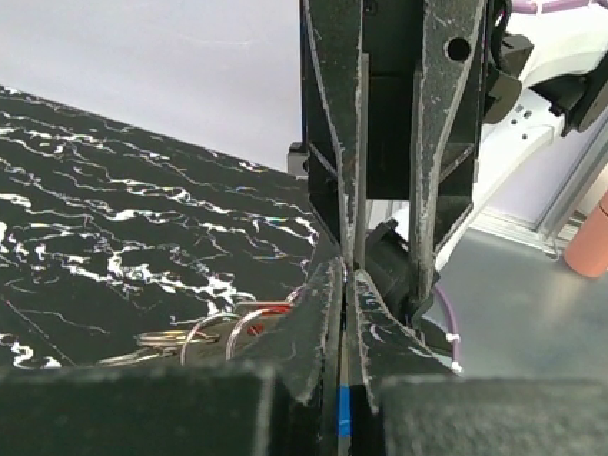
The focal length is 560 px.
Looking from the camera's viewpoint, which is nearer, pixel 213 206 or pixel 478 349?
pixel 478 349

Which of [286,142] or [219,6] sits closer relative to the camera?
[219,6]

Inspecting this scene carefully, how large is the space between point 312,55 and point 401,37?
3.1cm

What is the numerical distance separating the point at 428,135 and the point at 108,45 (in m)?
0.754

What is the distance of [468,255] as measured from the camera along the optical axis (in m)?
0.774

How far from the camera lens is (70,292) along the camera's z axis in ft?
1.966

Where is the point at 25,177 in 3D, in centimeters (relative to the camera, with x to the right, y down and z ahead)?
(-33.9, -6.2, 70.9)

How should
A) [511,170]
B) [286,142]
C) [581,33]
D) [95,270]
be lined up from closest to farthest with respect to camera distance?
1. [581,33]
2. [511,170]
3. [95,270]
4. [286,142]

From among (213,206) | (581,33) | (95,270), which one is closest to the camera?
(581,33)

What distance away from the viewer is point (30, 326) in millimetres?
561

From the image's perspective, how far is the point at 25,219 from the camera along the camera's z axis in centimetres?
65.9

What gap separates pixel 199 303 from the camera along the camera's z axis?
24.45 inches

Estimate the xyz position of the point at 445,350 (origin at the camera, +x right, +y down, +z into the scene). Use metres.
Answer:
(0.022, 0.019, 0.087)

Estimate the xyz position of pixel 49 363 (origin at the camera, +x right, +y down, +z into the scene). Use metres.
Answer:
(-0.232, 0.125, 0.536)

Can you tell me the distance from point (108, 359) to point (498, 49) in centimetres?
44.4

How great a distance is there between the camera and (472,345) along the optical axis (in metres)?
0.651

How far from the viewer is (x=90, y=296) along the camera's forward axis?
60.1 centimetres

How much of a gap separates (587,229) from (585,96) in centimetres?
33.2

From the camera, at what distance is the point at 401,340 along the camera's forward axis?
0.303 ft

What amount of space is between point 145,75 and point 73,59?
0.109 metres

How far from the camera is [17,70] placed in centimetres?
87.2

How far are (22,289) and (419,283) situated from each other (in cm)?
53.6

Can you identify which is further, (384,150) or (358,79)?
(384,150)
